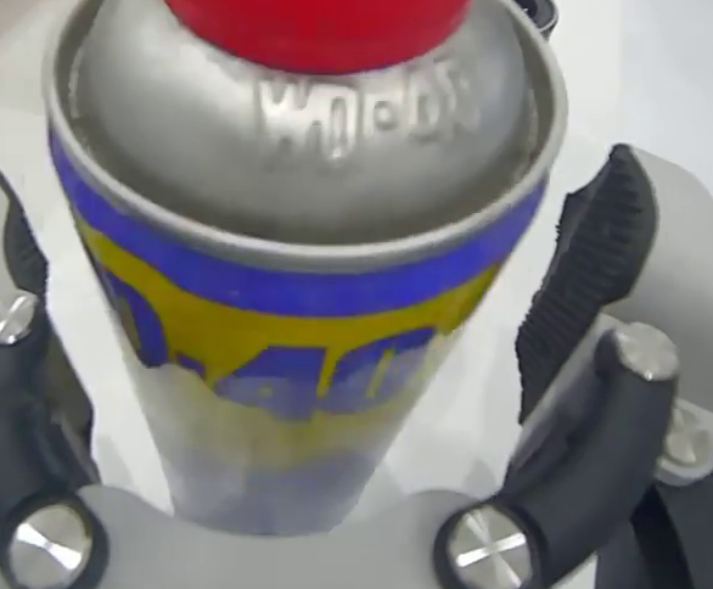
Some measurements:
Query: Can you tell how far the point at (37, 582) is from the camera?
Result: Maybe 0.059 m.
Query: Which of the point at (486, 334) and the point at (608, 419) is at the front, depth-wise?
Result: Going with the point at (608, 419).
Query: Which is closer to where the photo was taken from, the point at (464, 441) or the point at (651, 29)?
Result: Going with the point at (464, 441).
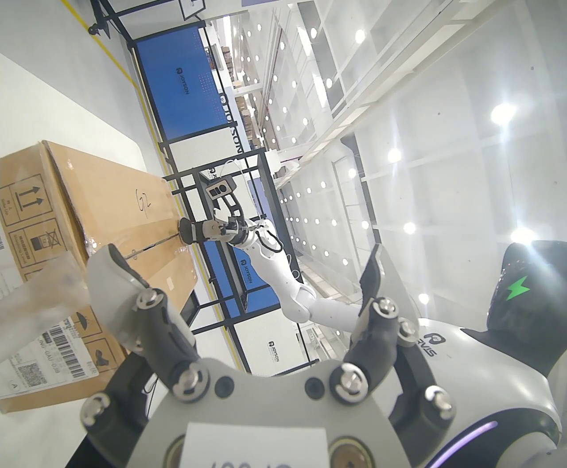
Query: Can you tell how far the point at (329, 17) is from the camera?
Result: Maybe 3.883 m.
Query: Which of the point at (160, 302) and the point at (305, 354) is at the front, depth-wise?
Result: Going with the point at (160, 302).
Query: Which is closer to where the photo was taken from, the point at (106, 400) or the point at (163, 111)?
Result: Going with the point at (106, 400).
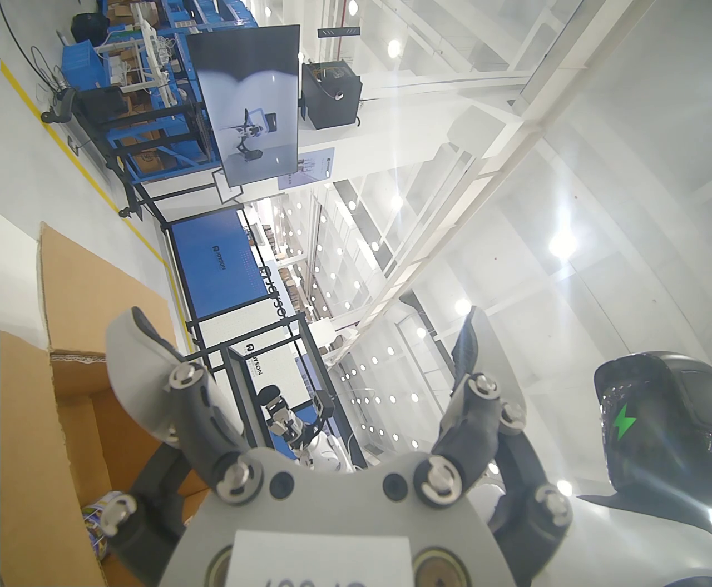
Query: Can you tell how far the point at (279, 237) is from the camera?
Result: Maybe 5.953 m.
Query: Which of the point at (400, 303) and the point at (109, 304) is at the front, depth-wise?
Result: Going with the point at (109, 304).
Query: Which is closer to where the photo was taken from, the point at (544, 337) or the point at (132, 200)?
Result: Going with the point at (132, 200).
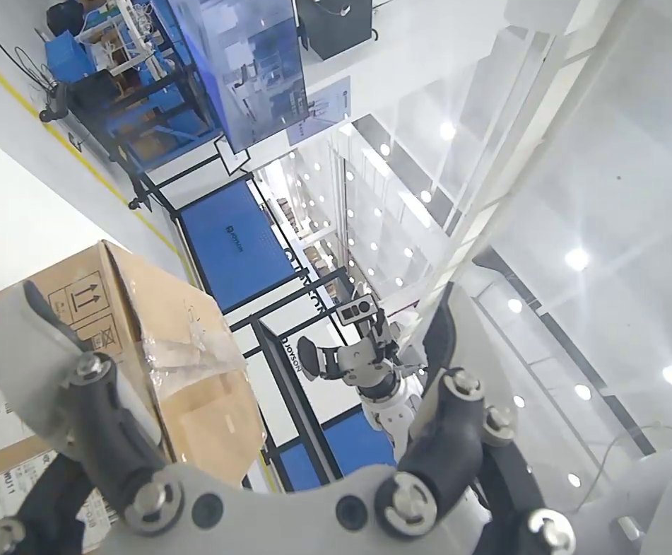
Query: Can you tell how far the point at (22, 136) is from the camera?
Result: Maybe 1.540 m.
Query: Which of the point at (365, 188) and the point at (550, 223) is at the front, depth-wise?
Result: Going with the point at (550, 223).
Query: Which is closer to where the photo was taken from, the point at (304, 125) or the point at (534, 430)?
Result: Going with the point at (304, 125).
